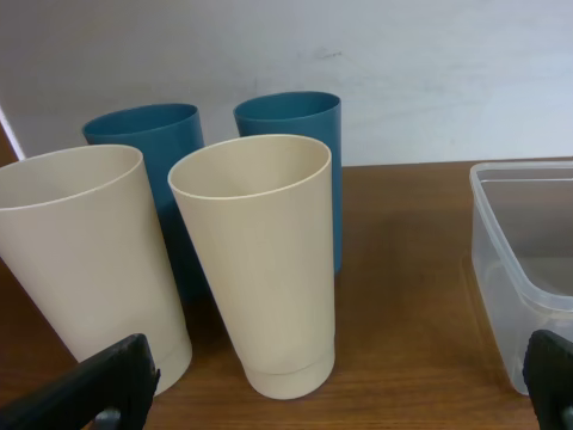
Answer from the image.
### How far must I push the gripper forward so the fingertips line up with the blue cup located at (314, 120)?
About 22 cm, forward only.

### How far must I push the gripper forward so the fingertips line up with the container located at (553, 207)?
About 26 cm, forward only.

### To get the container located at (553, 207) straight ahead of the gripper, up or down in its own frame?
You'd move down.

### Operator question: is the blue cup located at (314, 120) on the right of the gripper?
no

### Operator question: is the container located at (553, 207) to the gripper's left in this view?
no

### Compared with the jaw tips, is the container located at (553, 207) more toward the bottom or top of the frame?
The container located at (553, 207) is closer to the top edge than the jaw tips.

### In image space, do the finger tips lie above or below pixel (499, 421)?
In the image, the finger tips are above pixel (499, 421).

